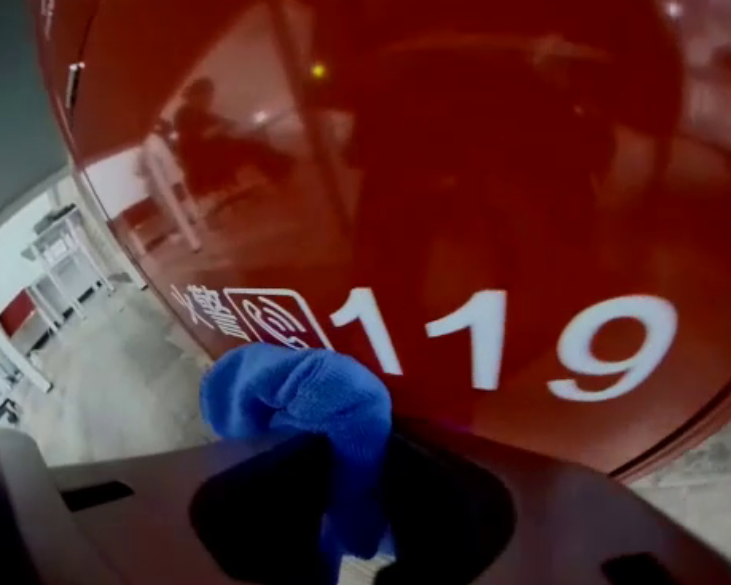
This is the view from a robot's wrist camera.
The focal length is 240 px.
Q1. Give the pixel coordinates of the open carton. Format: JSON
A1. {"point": null}

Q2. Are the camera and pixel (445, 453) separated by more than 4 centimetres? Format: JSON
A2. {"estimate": true}

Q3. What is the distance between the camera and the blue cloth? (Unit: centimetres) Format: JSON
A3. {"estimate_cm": 9.0}

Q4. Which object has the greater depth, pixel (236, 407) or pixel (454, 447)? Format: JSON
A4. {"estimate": "pixel (236, 407)"}

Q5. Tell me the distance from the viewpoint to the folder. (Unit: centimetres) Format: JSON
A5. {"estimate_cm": null}

